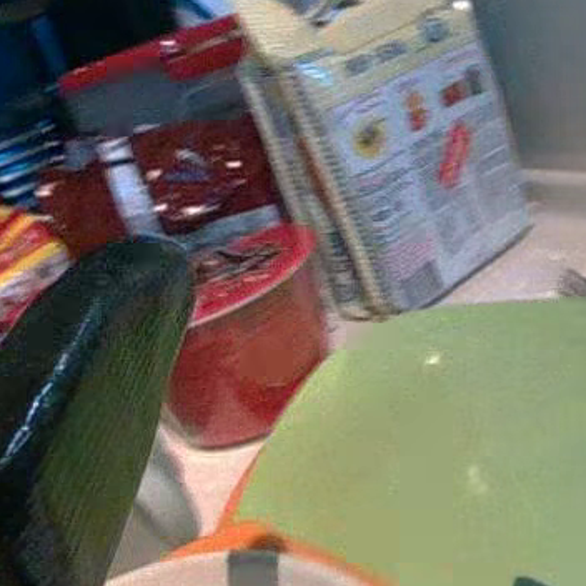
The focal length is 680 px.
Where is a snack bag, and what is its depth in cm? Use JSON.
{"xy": [373, 95], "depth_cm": 40.1}
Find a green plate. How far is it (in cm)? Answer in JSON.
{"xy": [473, 453], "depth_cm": 29.0}
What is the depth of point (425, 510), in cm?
26.8
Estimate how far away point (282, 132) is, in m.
0.43
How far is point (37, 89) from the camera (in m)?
0.52
